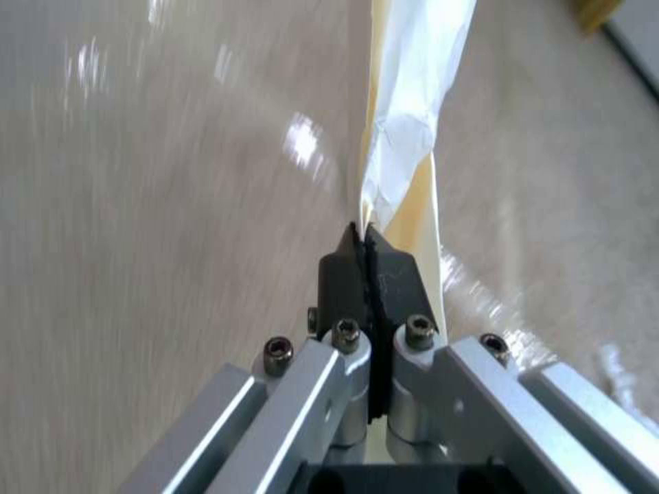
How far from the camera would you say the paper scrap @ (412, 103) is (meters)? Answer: The camera is separated from the paper scrap @ (412, 103) by 0.140 meters.
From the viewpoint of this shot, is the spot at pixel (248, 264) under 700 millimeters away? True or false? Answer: True
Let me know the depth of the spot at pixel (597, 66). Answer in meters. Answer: The camera sees the spot at pixel (597, 66) at a depth of 1.550 meters.
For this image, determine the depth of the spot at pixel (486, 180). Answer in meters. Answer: The spot at pixel (486, 180) sits 0.604 meters from the camera.
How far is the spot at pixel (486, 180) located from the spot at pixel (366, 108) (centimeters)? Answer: Measured point to point, the spot at pixel (486, 180) and the spot at pixel (366, 108) are 54.0 centimeters apart.
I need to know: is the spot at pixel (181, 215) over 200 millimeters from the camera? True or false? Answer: True
